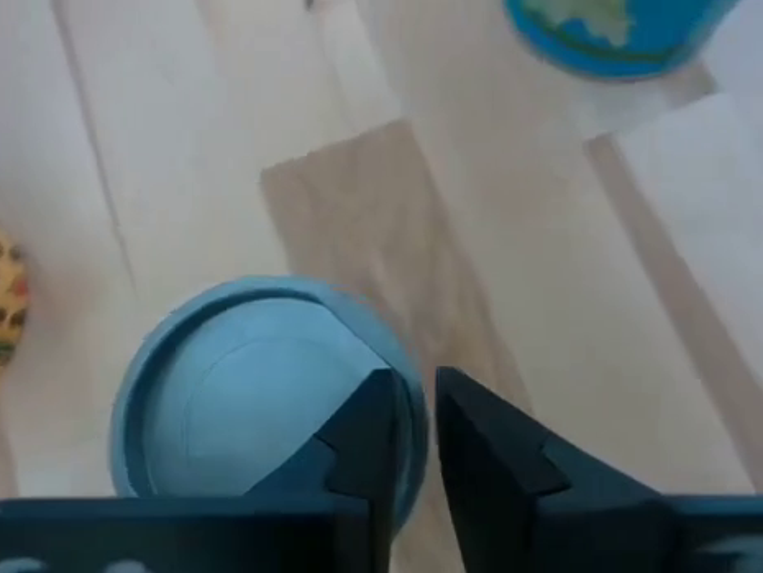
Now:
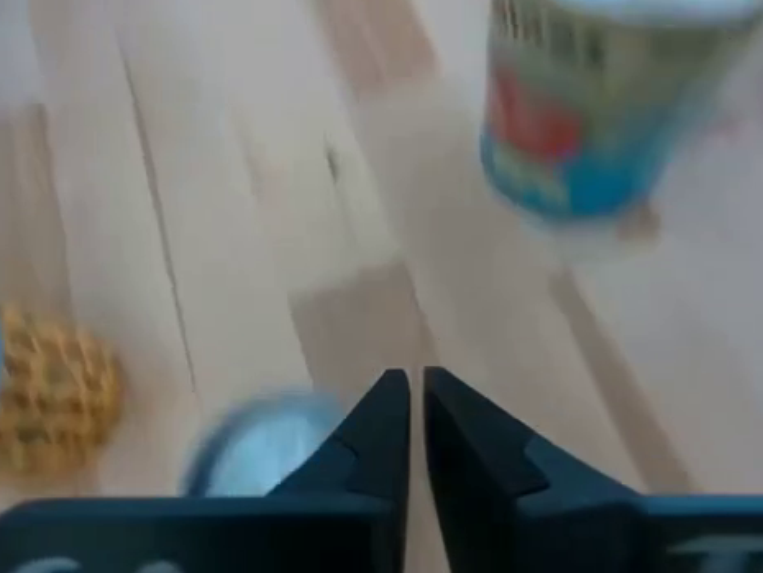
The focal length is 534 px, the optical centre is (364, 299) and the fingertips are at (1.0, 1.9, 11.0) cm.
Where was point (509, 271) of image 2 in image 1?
[539, 136]
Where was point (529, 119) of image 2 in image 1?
out of view
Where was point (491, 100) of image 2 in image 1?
out of view
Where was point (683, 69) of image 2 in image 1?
out of view
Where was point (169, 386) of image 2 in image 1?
[96, 280]
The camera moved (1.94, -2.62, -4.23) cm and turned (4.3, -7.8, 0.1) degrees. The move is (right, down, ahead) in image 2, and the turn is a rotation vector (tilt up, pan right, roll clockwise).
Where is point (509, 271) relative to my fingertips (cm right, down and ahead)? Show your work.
In image 1: (539, 136)
Lens distortion: small
Corrected for the turn = (539, 136) rotated by (-4.3, 7.8, -0.1) degrees = (619, 171)
Shift in x = 619 - 509 = 110 px
Pixels from centre = 619 - 364 = 255 px
Depth = (focal length * move right - pixels from centre * move ahead) / shift = (534 * 1.94 - 255 * (-4.23)) / 110 = (1035.96 - (-1078.65)) / 110 = 2114.61 / 110 = 19.2 cm
Right of the camera = (x - centre x) * depth / focal length = (509 - 364) * 19.2 / 534 = 5.2 cm
Down from the camera = (y - centre y) * depth / focal length = (271 - 299) * 19.2 / 534 = -1.0 cm
From the fingertips = (right, down, depth) - fingertips = (5.2, -1.0, 19.2) - (1.0, 1.9, 11.0) = (4.2, -2.9, 8.2) cm
Is that point where the fingertips would close? no
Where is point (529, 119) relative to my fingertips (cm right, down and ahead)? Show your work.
In image 1: out of view, so can't triangulate
Depth ≈ 15.6 cm
Right of the camera = (x - centre x) * depth / focal length = (529 - 364) * 15.6 / 534 = 4.8 cm
Down from the camera = (y - centre y) * depth / focal length = (119 - 299) * 15.6 / 534 = -5.3 cm
From the fingertips = (right, down, depth) - fingertips = (4.8, -5.3, 15.6) - (1.0, 1.9, 11.0) = (3.8, -7.2, 4.6) cm
Is that point where the fingertips would close? no
